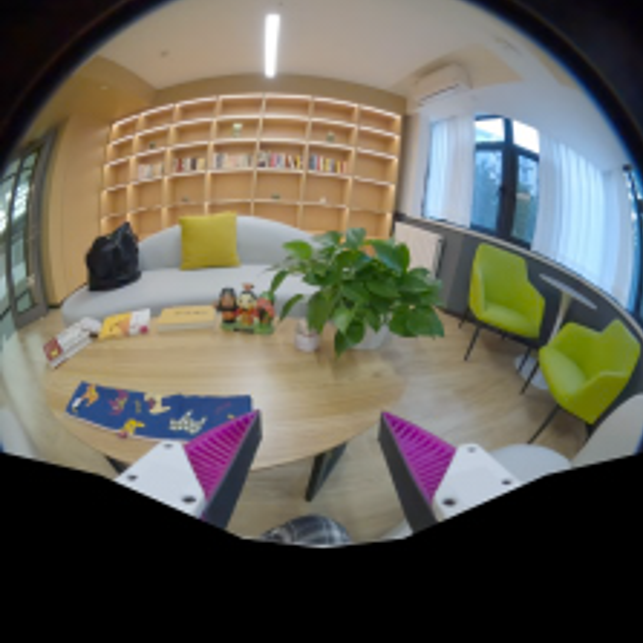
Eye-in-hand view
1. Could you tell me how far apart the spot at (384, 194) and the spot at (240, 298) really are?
Approximately 3.012 m.
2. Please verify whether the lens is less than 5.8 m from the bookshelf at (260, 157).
Yes.
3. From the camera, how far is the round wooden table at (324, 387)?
About 0.584 m.
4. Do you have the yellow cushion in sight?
Yes.
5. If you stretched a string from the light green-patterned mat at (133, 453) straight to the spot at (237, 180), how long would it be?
No light green-patterned mat in view, so I can't say.
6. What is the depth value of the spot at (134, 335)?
Its depth is about 0.650 m.
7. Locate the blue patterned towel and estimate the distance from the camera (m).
(139, 410), 0.406 m
